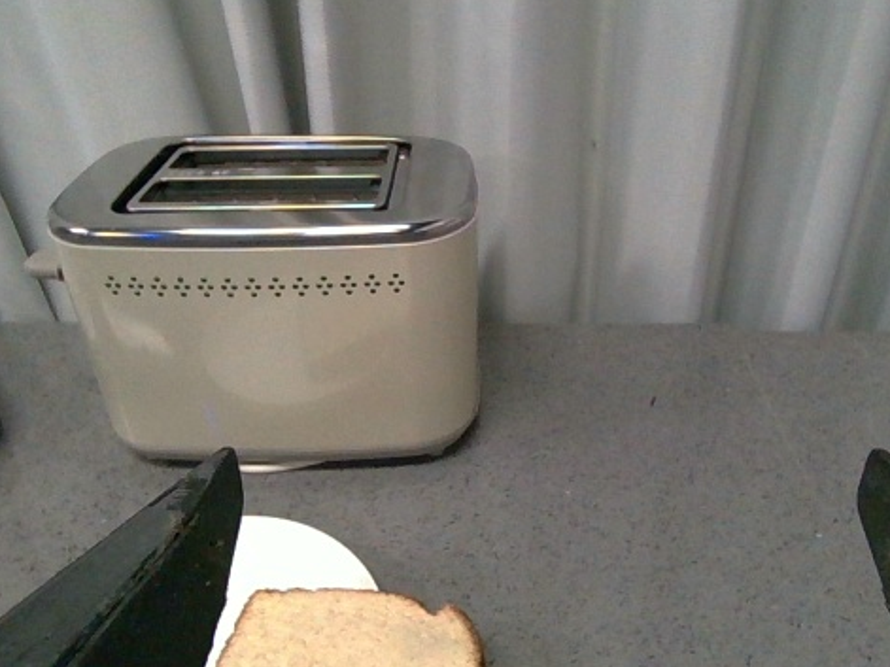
Q: The gripper stays where it is. In which sideways direction in the picture should the plate at pixel x=280, y=554 be moved to line up with it?
(1) right (2) left
A: 1
Q: Does pushing the gripper 0.3 m ahead make its fingertips overshoot the plate at pixel x=280, y=554?
(1) Yes (2) No
A: 1
